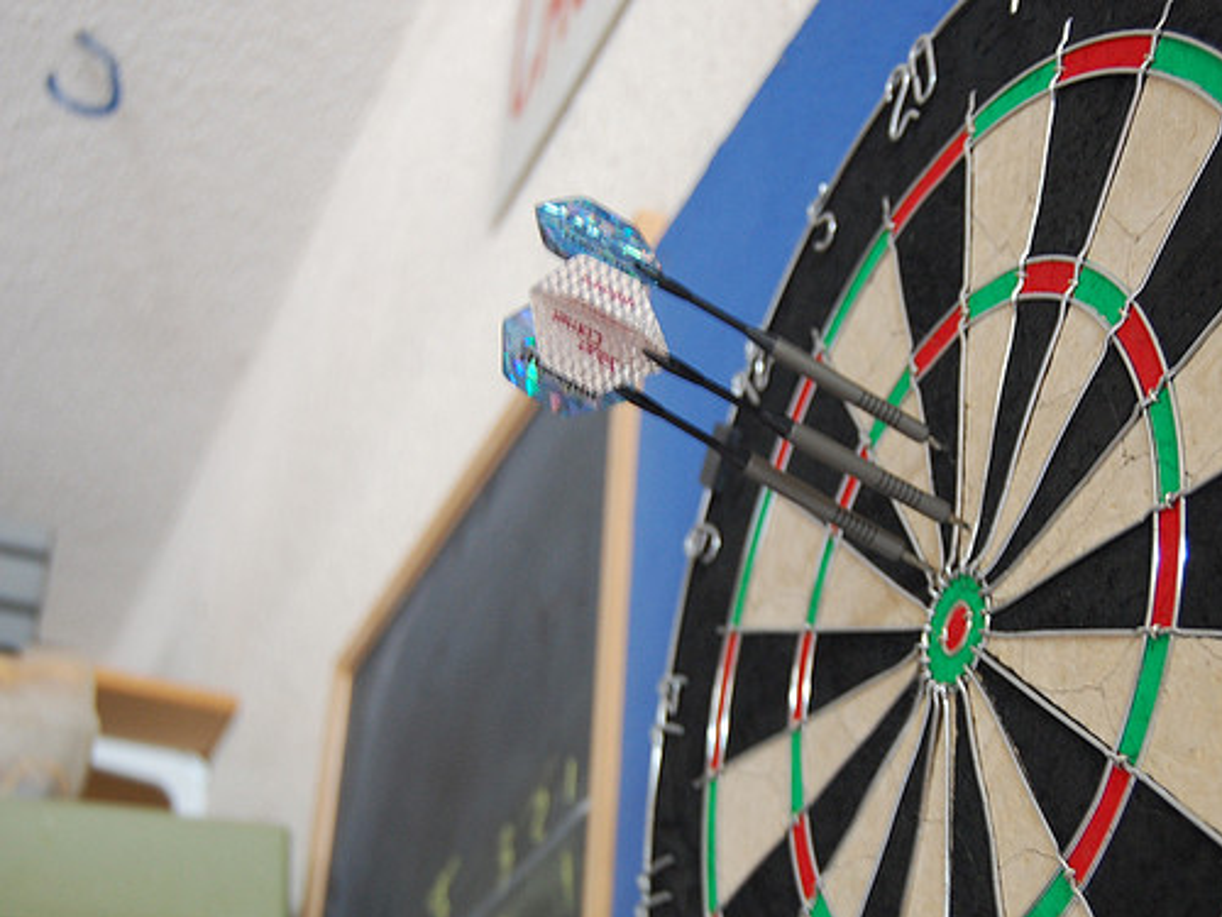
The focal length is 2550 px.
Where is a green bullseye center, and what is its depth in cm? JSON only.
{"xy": [954, 629], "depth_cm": 71.2}
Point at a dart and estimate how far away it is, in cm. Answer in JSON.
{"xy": [651, 353], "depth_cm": 70.4}
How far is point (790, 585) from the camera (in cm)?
81.7
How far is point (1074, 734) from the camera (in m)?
0.655
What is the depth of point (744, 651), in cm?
83.1
